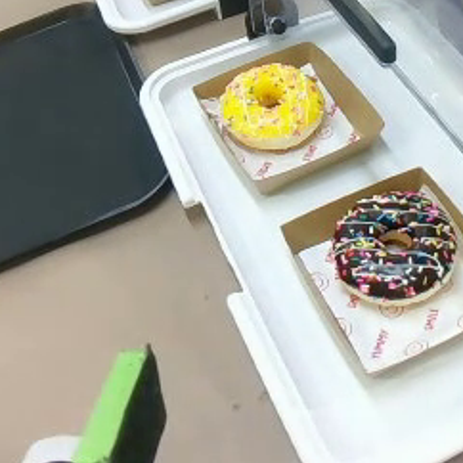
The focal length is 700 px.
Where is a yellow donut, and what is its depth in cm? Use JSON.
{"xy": [270, 104], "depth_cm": 64.6}
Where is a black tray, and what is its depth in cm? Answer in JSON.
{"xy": [33, 152], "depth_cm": 68.9}
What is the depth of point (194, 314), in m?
0.526
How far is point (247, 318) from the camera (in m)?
0.502
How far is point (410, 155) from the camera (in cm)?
58.9
